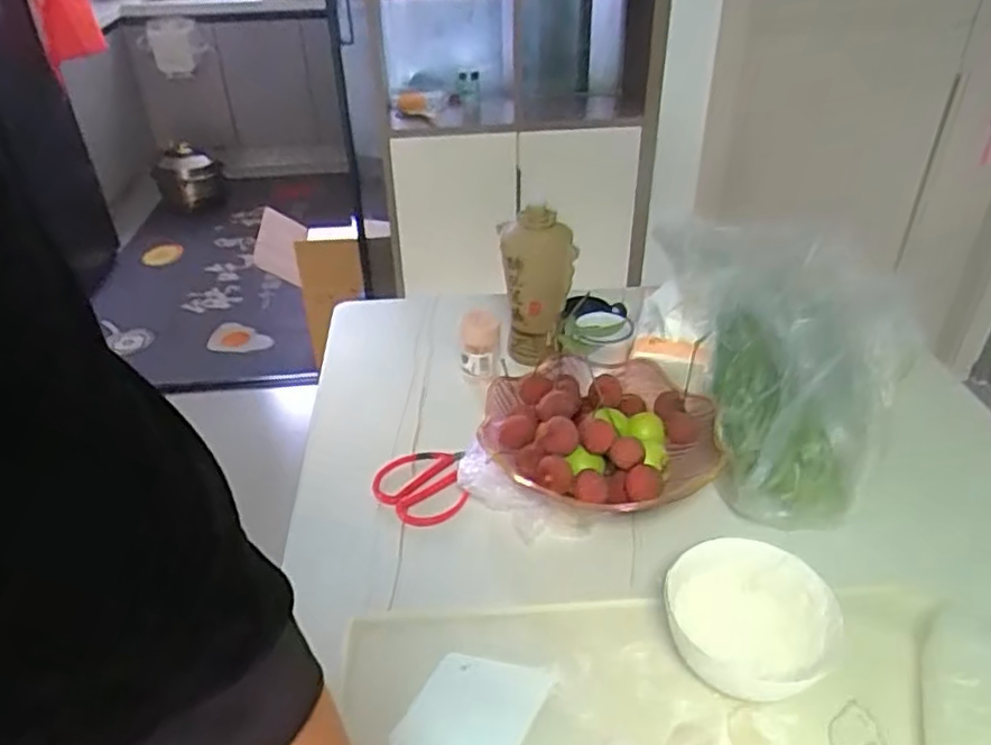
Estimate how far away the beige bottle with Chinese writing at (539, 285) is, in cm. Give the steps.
Opposite edges: (531, 204), (542, 362)
Real span ≈ 18.9 cm
Apparent span = √((542 - 531)² + (362 - 204)²) = 158 px
Focal length ≈ 730 px
Distance from the camera = focal length × real span / apparent span = 730 × 18.9 / 158 = 87.3 cm
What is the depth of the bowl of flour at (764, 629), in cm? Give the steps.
Opposite edges: (666, 618), (842, 618)
Real span ≈ 13.8 cm
Apparent span = 842 - 666 = 176 px
Distance from the camera = focal length × real span / apparent span = 730 × 13.8 / 176 = 57.2 cm
